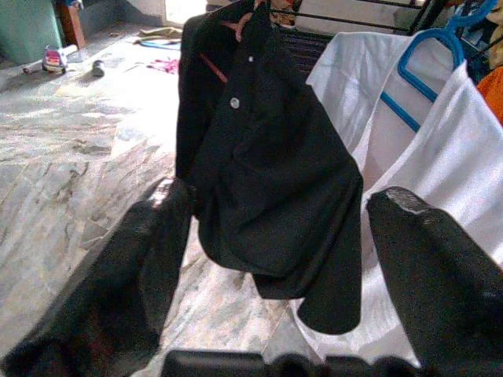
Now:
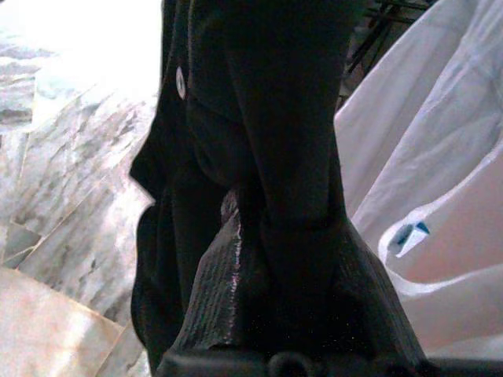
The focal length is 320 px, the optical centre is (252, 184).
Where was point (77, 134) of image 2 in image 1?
[141, 164]
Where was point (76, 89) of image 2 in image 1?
[144, 135]
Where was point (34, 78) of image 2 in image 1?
[115, 126]
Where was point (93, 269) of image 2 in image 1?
hidden
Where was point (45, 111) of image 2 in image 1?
[121, 148]
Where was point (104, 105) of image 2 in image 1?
[163, 146]
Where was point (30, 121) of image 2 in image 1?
[109, 154]
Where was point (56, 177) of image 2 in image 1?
[123, 192]
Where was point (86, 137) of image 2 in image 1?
[148, 167]
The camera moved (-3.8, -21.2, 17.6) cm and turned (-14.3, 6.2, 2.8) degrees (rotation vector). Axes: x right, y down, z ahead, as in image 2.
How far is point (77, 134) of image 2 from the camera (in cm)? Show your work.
In image 1: (141, 164)
Lens distortion: small
Without the rotation = (141, 164) rotated by (14.3, -6.2, -2.8) degrees = (91, 85)
Shift in y = 85 - 134 = -49 px
Pixels from centre = 85 - 184 = -99 px
Depth = (focal length * move down - pixels from centre * move ahead) / shift = (320 * (-21.2) - (-99) * 17.6) / (-49) = (-6784 - (-1742.4)) / (-49) = -5041.6 / (-49) = 102.9 cm
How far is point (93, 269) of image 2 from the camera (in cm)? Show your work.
In image 1: hidden, so can't triangulate
Depth by eye: about 78.6 cm
